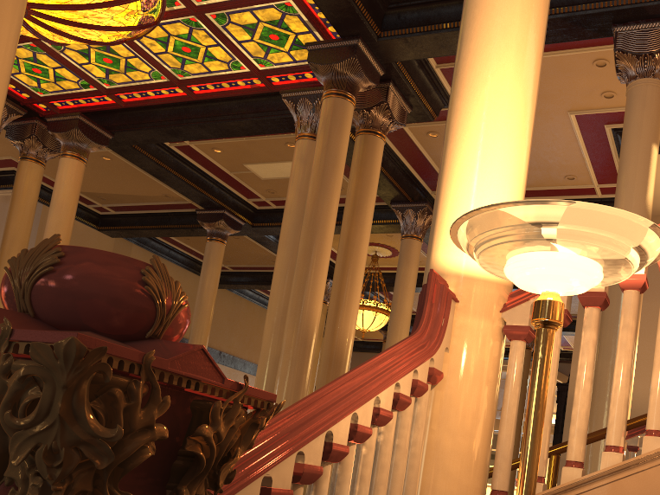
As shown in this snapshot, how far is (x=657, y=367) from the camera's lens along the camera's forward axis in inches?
97.1

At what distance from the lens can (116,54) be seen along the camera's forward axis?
10.4 meters

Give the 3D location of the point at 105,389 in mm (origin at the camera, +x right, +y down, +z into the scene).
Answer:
(-304, 194, 1037)

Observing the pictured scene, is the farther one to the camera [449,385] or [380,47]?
[380,47]

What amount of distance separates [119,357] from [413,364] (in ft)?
4.87

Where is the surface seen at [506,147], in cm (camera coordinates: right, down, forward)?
(66, -37, 293)

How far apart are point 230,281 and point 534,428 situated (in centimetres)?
1819

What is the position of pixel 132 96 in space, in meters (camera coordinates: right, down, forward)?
(-2.74, -2.02, 11.37)

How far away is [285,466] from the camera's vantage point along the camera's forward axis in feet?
5.69

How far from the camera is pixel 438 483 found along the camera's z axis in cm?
254

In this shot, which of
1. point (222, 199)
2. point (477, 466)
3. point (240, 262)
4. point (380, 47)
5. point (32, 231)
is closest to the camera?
point (477, 466)

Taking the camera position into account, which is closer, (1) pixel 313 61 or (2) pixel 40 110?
(1) pixel 313 61

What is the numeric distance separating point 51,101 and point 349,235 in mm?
5511

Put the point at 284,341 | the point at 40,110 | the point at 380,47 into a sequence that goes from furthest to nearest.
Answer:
the point at 40,110
the point at 380,47
the point at 284,341

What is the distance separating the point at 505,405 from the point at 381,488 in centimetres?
66

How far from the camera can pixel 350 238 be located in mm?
8840

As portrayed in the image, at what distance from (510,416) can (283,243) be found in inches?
266

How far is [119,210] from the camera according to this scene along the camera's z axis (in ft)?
53.9

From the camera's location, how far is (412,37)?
8.30m

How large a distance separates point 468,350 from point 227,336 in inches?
728

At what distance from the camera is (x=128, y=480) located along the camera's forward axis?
116 cm

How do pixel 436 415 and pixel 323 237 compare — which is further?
pixel 323 237

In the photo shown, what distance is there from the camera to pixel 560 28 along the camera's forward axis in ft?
25.2
